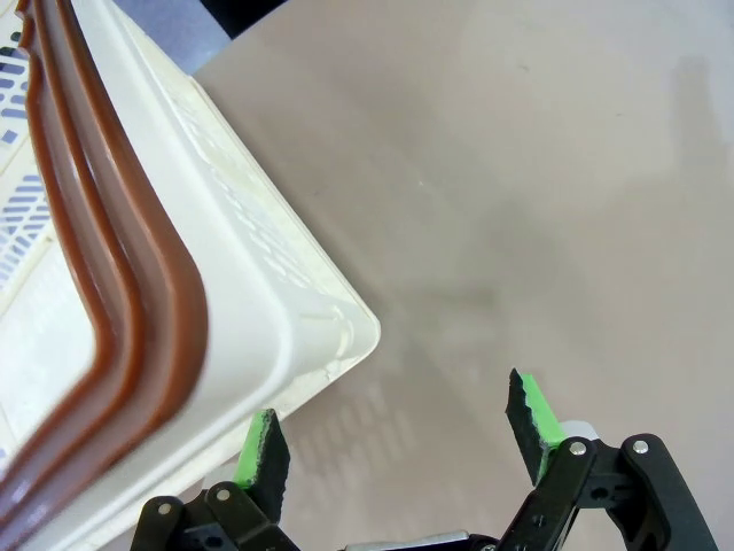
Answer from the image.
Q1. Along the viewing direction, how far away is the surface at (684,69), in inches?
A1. Roughly 9.1 in from the viewpoint.

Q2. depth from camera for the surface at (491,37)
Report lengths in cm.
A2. 26.2 cm from the camera.

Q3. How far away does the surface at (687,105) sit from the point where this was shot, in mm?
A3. 230 mm from the camera.

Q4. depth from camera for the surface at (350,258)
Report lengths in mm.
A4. The depth is 260 mm.

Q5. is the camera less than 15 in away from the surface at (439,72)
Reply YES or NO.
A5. YES.

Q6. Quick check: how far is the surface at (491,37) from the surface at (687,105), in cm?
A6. Approximately 16.4 cm.

